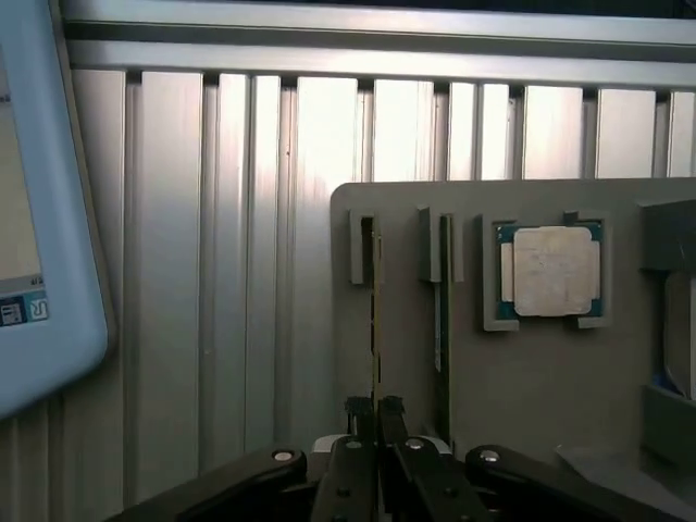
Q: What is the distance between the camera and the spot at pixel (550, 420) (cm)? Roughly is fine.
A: 22 centimetres
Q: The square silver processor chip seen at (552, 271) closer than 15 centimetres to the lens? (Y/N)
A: N
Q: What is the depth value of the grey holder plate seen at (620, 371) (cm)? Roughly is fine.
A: 22 centimetres
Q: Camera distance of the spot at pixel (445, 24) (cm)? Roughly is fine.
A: 22 centimetres
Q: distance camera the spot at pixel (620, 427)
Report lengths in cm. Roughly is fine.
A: 22 centimetres
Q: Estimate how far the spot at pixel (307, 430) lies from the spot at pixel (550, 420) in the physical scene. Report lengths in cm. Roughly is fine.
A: 13 centimetres
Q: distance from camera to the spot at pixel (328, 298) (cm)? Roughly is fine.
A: 22 centimetres
